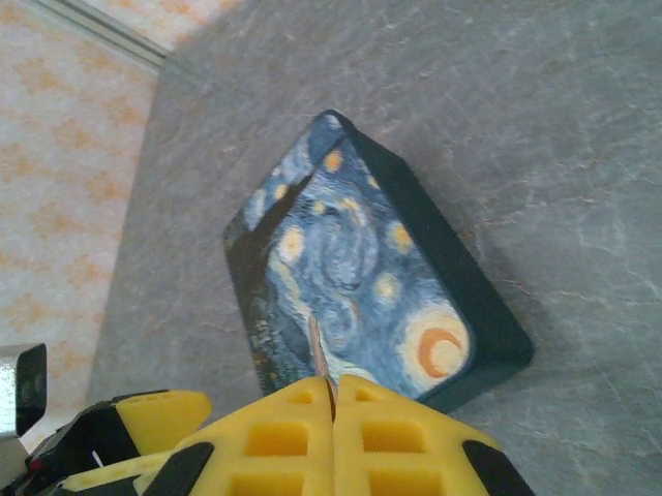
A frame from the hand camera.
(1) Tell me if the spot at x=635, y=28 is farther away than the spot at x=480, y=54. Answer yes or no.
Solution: No.
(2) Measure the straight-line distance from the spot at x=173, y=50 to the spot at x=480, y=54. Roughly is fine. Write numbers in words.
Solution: Sixty-four centimetres.
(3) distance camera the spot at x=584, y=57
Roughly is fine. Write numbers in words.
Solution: Twenty-two centimetres.
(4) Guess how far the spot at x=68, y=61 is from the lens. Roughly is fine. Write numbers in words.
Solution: Sixty-five centimetres.
